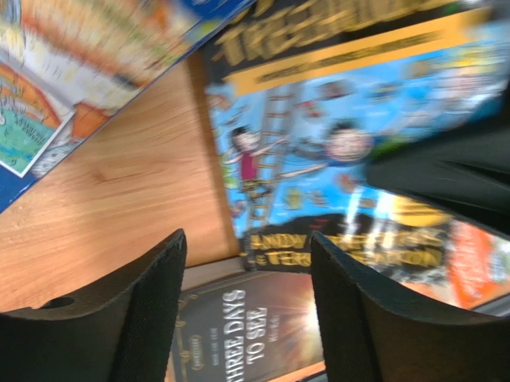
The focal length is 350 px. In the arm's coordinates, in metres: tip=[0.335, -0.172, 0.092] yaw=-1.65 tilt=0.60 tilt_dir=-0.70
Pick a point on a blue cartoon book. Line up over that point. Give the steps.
Blue cartoon book: pixel (347, 77)
Going straight down, the gripper lands at: (203, 181)
Error right in the picture ≈ 0.052 m
Error up in the picture ≈ 0.064 m
Picture right, in the arm's axes = (cos(yaw), sin(yaw)) = (cos(-1.65), sin(-1.65)) = (-0.079, -0.997)
Picture up, in the arm's axes = (-sin(yaw), cos(yaw)) = (0.997, -0.079)
Move = error right × picture right + error up × picture up = 0.052 × (-0.079, -0.997) + 0.064 × (0.997, -0.079) = (0.060, -0.057) m
Goal = tip + move = (0.335, -0.172) + (0.060, -0.057) = (0.395, -0.229) m
Length of the move = √(0.060² + (-0.057)²) = 0.083 m
Already lined up (within 0.02 m)? 0.083 ≥ 0.02, so no
